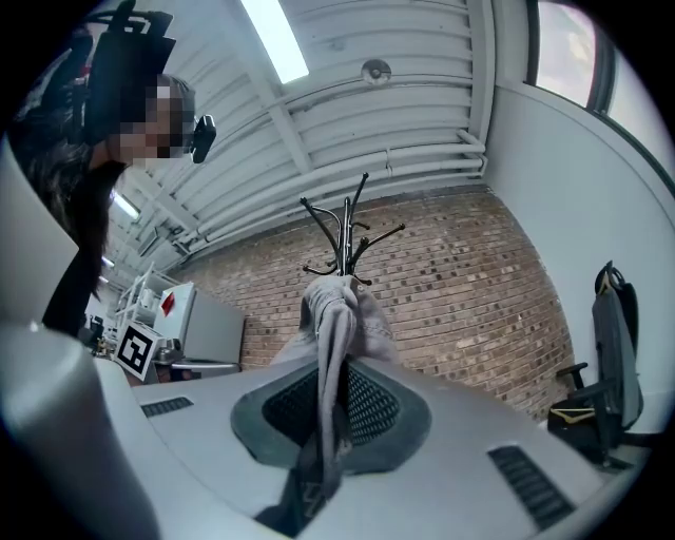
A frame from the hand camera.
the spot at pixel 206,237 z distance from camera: 5.7 feet
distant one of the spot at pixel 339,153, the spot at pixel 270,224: the spot at pixel 270,224
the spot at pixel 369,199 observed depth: 5.2 feet
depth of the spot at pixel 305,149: 4.4 feet
